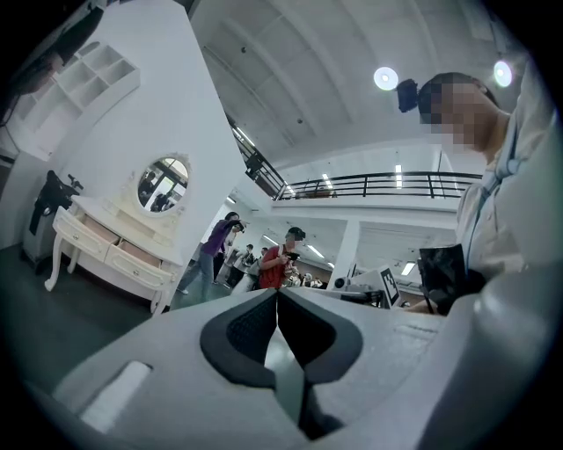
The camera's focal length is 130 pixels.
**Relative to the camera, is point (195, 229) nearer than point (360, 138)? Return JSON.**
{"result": true}

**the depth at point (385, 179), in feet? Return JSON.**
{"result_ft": 7.9}

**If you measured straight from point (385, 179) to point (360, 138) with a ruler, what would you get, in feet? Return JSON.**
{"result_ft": 6.6}

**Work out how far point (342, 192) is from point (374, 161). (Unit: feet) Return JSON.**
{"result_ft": 7.3}

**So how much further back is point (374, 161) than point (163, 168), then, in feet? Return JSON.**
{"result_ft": 8.8}

